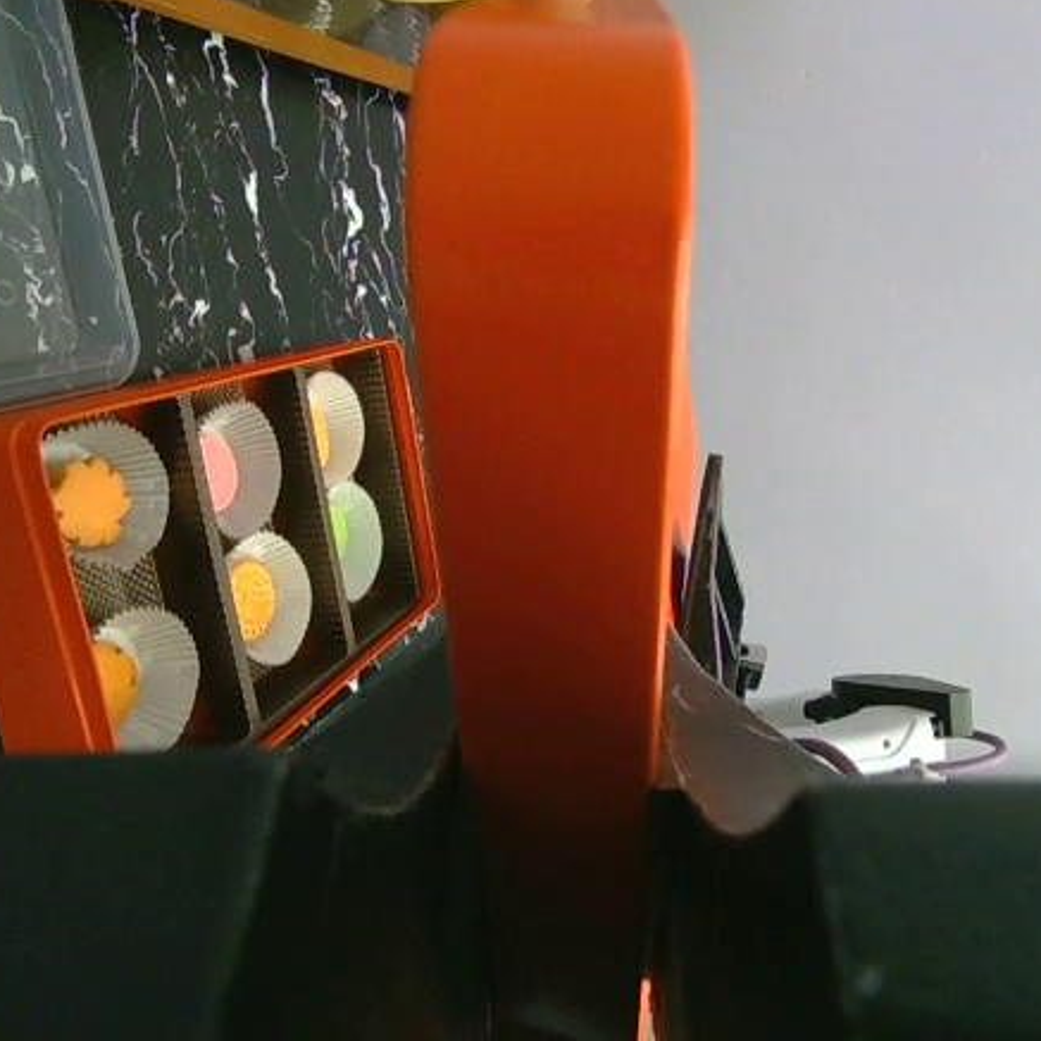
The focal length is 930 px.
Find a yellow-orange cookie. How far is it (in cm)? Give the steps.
Location: (91, 503)
Edges: (91, 458), (91, 546)
Size in pixels = 546 − 458 = 88 px
Actual size ≈ 4.2 cm
Depth = focal length × actual size ÷ size in pixels = 930 × 4.2 ÷ 88 = 44.4 cm
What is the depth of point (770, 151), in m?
0.910
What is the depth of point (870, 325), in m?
0.927
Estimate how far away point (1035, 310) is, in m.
0.877
